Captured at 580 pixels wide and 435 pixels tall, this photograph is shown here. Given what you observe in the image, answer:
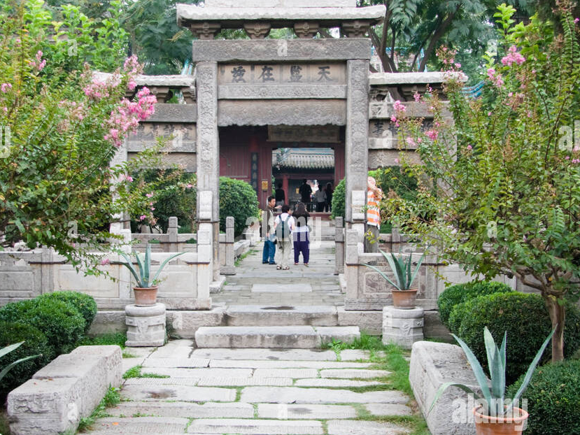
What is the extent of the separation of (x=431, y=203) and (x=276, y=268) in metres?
8.85

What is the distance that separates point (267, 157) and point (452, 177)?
18.3 metres

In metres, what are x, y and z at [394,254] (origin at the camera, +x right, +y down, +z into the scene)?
(1.44, 0.51, 10.03)

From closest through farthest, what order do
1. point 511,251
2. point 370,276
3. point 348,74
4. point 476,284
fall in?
point 511,251
point 476,284
point 370,276
point 348,74

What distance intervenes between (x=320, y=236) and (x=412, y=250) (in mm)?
13674

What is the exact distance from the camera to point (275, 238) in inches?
610

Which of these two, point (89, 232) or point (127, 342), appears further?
point (127, 342)

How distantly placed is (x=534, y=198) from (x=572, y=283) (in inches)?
43.9

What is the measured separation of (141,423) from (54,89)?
3.80 meters

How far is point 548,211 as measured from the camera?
17.1ft

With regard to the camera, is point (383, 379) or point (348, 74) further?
point (348, 74)

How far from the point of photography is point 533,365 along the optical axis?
177 inches

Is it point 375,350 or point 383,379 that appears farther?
point 375,350

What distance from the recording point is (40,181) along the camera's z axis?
560cm

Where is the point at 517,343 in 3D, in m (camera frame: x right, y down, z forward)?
(2.06, 1.14, 6.52)

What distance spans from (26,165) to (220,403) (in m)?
2.69

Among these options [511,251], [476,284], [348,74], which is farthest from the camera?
[348,74]

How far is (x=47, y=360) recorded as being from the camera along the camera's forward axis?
273 inches

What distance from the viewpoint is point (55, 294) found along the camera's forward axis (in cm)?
841

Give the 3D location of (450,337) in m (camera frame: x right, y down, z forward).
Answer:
(2.09, 1.56, 9.35)

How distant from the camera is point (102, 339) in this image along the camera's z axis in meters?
9.10

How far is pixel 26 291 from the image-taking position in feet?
31.0

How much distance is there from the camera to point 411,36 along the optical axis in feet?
71.4
